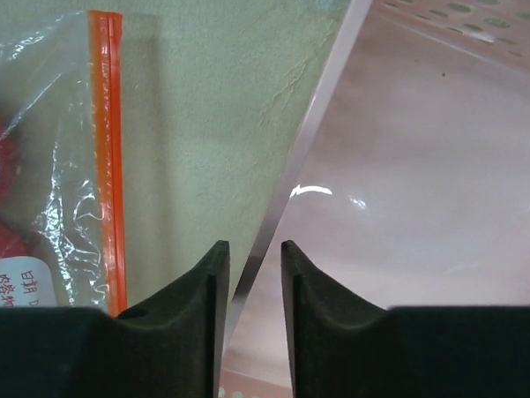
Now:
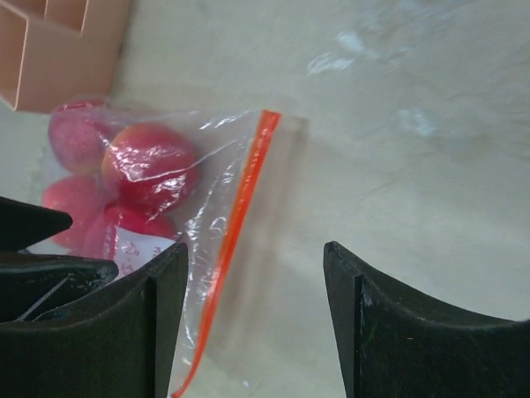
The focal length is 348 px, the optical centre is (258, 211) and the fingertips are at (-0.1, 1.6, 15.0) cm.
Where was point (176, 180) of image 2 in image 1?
out of view
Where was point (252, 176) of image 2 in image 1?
[111, 124]
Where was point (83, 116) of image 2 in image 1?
out of view
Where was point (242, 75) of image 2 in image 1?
out of view
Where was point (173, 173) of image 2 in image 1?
out of view
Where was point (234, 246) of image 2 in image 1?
[121, 226]
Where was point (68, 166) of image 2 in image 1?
out of view
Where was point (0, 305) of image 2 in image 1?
out of view
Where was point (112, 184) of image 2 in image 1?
out of view
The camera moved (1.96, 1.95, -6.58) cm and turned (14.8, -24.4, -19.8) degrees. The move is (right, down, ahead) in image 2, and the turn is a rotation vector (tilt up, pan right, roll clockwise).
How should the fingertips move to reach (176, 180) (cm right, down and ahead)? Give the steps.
In image 1: out of view, so can't triangulate
Depth by eye ≈ 27.7 cm
Right of the camera = (x - centre x) * depth / focal length = (176 - 258) * 27.7 / 348 = -6.5 cm
Down from the camera = (y - centre y) * depth / focal length = (180 - 211) * 27.7 / 348 = -2.5 cm
Offset = (right, down, depth) - fingertips = (-6.5, -2.5, 27.7) - (-0.1, 1.6, 15.0) = (-6.4, -4.1, 12.7) cm
Between the fingers? no
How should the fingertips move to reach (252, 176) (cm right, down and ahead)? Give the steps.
In image 1: (111, 124)
Lens distortion: small
Corrected for the turn = (111, 124) rotated by (-14.8, 24.4, 19.8) degrees = (286, 202)
Shift in x = 286 - 252 = 34 px
Pixels from centre = 286 - 258 = 28 px
Depth = (focal length * move right - pixels from centre * move ahead) / shift = (348 * 1.96 - 28 * (-6.58)) / 34 = (682.08 - (-184.24)) / 34 = 866.32 / 34 = 25.5 cm
Right of the camera = (x - centre x) * depth / focal length = (252 - 258) * 25.5 / 348 = -0.4 cm
Down from the camera = (y - centre y) * depth / focal length = (176 - 211) * 25.5 / 348 = -2.6 cm
Offset = (right, down, depth) - fingertips = (-0.4, -2.6, 25.5) - (-0.1, 1.6, 15.0) = (-0.3, -4.2, 10.5) cm
Between the fingers? no
